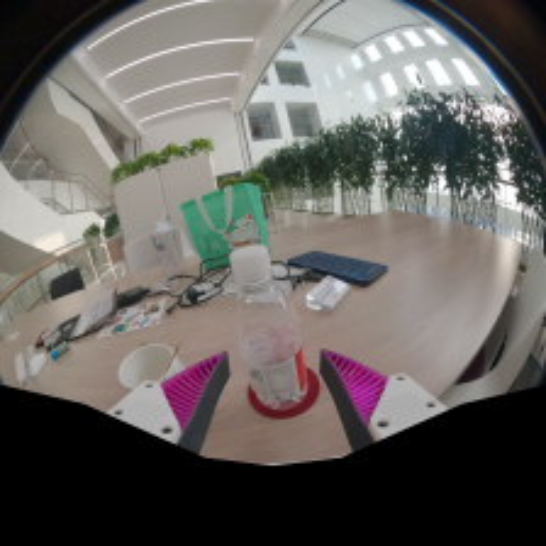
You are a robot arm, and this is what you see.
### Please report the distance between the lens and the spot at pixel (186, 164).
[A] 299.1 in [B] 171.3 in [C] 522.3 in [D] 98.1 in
[D] 98.1 in

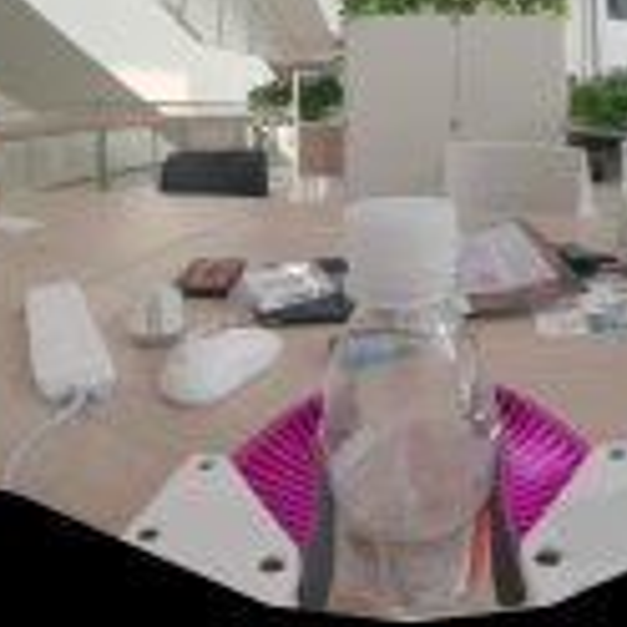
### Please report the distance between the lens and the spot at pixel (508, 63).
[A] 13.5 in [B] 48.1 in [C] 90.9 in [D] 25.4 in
[C] 90.9 in

